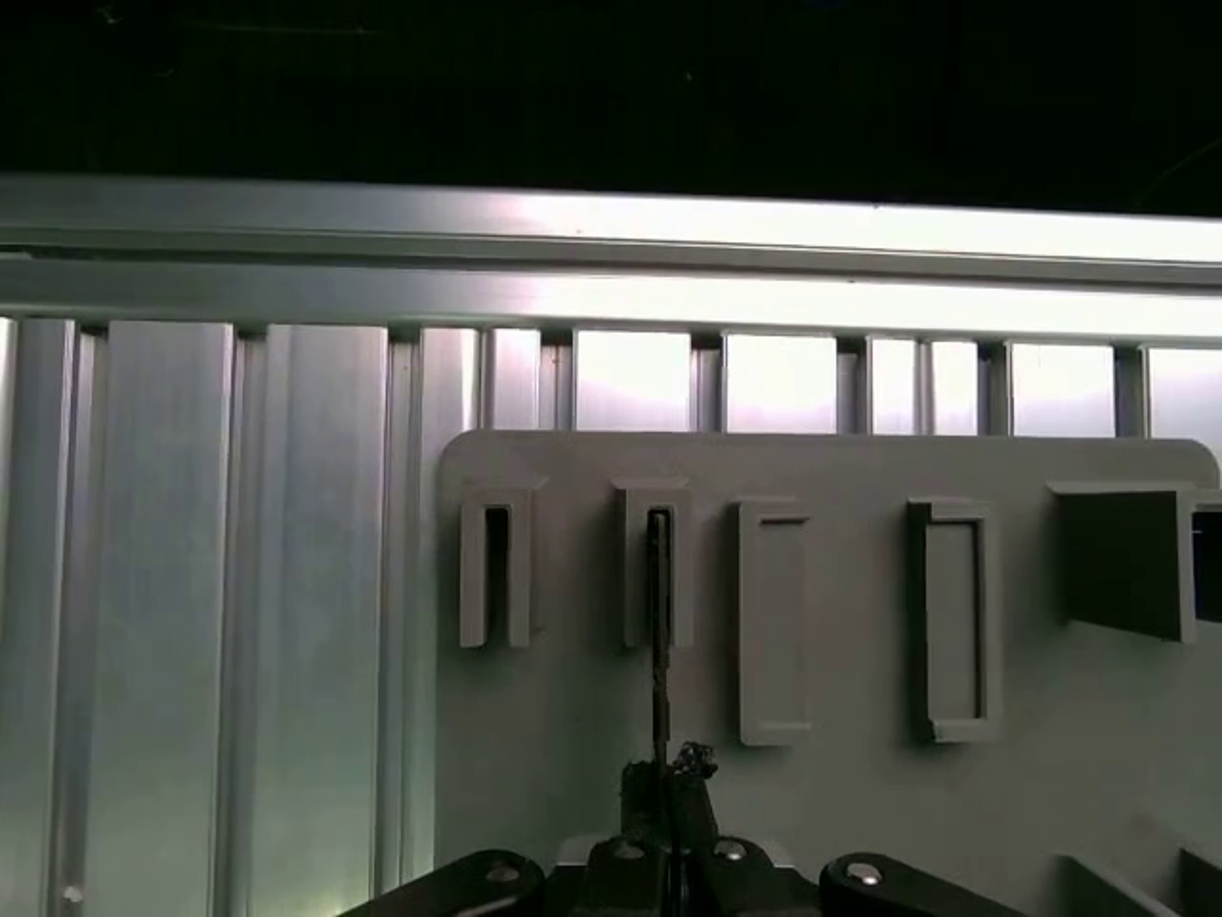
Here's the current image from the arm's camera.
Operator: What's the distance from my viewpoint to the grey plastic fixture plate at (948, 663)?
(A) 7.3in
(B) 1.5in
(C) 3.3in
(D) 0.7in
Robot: (A) 7.3in
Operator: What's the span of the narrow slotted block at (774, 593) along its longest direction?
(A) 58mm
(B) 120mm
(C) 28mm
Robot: (A) 58mm
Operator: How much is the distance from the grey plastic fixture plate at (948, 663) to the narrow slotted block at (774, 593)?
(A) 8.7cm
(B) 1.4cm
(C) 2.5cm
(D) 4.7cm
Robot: (D) 4.7cm
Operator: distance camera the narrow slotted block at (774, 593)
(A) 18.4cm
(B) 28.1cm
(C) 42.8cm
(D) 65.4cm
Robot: (A) 18.4cm
